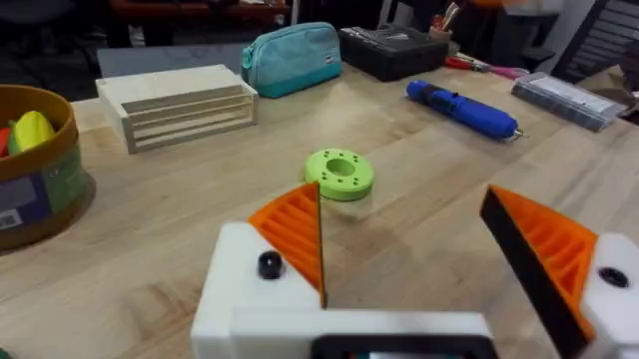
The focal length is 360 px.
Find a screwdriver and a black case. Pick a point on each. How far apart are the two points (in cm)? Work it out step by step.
Screwdriver: at (471, 113), depth ~ 62.6 cm
Black case: at (393, 51), depth ~ 73.6 cm
Difference across the image ~ 18.4 cm
Depth difference = 73.6 - 62.6 = 11.0 cm
Distance = sqrt(difference across the image**2 + depth difference**2) = sqrt(18.4**2 + 11.0**2) = 21.4 cm
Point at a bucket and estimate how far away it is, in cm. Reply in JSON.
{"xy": [43, 178], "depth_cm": 29.9}
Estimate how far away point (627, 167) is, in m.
0.622
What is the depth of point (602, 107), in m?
0.733
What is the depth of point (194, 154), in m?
0.472
